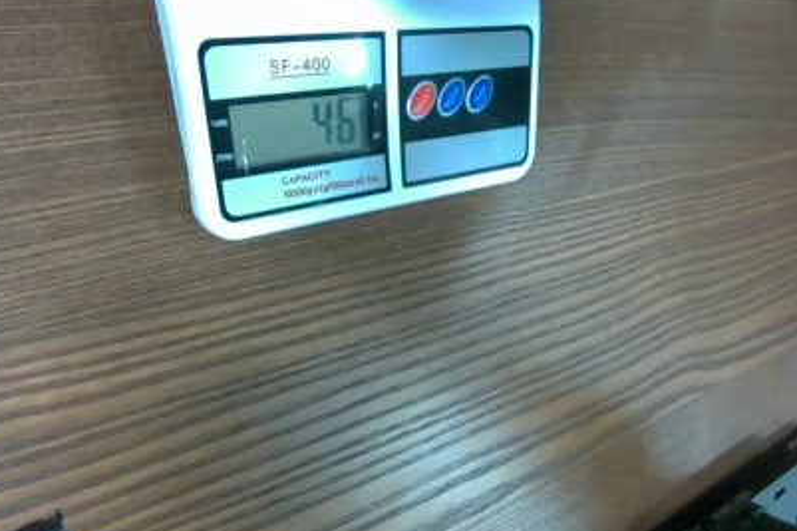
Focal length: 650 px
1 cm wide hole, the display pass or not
No.

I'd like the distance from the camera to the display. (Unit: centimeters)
21.6

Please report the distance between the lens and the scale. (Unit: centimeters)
22.0

